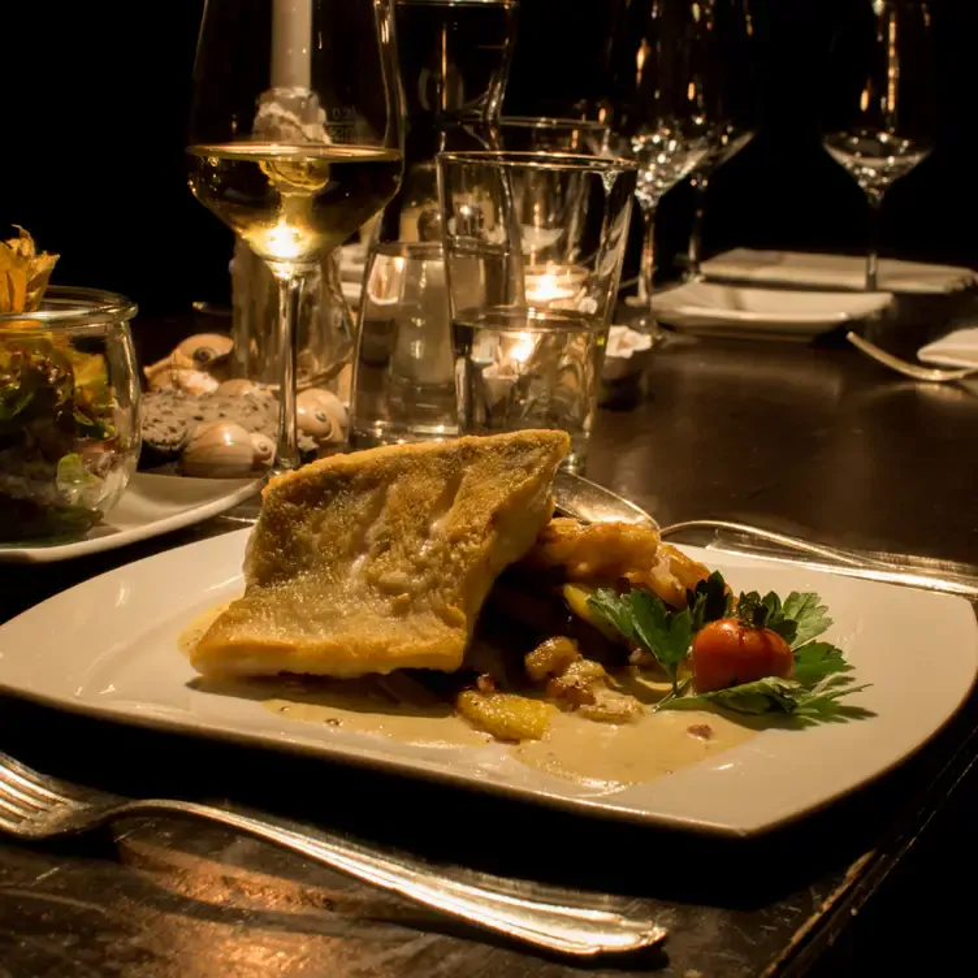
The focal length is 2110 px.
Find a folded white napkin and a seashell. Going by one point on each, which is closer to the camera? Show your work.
Folded white napkin: pixel (835, 272), depth ≈ 140.8 cm
Seashell: pixel (219, 451), depth ≈ 79.2 cm
Depths: 79.2 < 140.8
Closer to the camera: seashell
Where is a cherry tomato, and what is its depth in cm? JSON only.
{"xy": [738, 656], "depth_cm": 58.0}
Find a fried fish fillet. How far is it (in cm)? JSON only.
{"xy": [383, 555], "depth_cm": 60.5}
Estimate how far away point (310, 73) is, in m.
0.727
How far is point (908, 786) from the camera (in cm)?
54.8
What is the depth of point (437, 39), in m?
0.894
